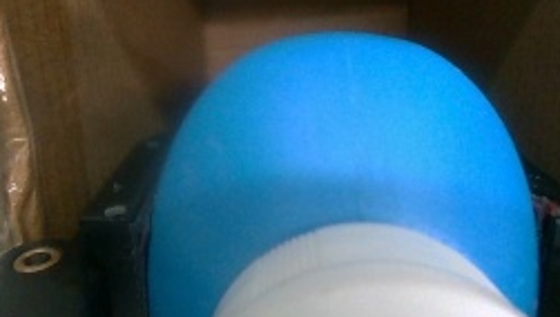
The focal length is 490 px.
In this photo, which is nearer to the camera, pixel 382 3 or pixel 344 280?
pixel 344 280

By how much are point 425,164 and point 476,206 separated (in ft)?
0.033

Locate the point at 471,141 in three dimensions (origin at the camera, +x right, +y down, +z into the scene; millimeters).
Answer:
(29, -3, 74)

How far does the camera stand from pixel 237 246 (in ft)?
0.228

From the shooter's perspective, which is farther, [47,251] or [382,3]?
[382,3]

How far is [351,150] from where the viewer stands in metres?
0.069

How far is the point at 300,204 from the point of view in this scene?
6.8 cm

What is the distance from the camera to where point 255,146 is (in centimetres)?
7.1

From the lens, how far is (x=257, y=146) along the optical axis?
70 mm

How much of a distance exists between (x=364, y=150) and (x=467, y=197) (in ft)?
0.055

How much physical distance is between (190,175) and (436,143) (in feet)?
0.121

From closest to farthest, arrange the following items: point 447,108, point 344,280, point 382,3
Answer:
1. point 344,280
2. point 447,108
3. point 382,3

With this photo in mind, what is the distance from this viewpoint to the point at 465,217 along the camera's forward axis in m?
0.071

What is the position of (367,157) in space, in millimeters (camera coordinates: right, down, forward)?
(12, 0, 69)

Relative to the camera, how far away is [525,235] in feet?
0.246

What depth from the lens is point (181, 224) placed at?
74mm

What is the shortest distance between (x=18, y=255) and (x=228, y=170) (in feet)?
0.107

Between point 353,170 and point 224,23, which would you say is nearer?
point 353,170

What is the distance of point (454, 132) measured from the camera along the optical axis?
0.240 feet

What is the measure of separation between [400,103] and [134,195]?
0.148 ft

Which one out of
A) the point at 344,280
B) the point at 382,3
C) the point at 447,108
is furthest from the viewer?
the point at 382,3

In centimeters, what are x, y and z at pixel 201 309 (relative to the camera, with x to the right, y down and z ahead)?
(-1.1, 2.2, 7.1)
